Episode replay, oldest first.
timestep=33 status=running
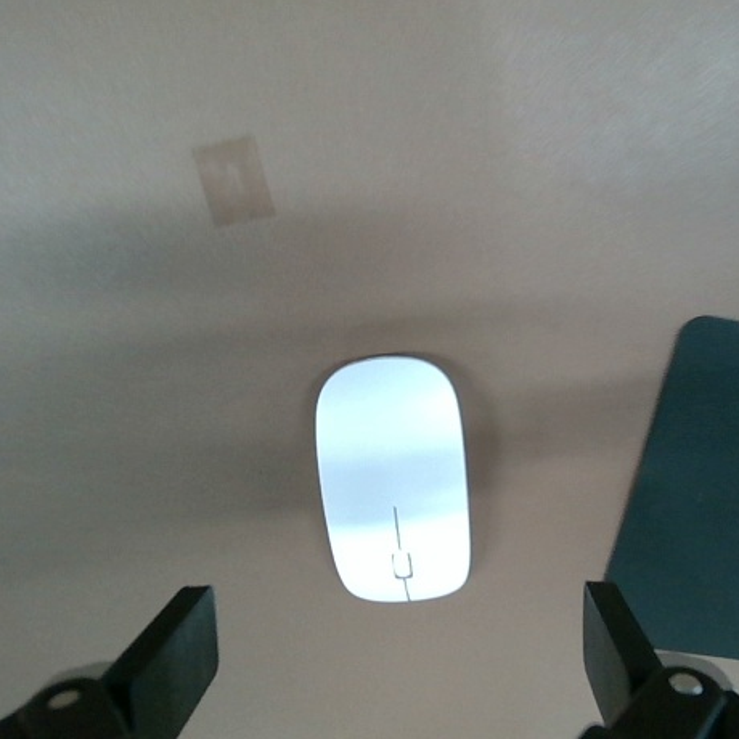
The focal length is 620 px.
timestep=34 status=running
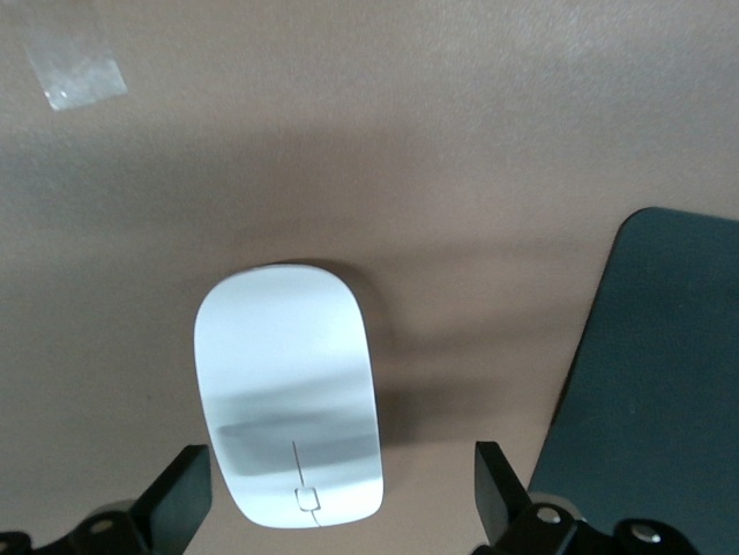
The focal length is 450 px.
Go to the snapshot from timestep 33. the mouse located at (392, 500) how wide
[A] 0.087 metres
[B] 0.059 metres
B
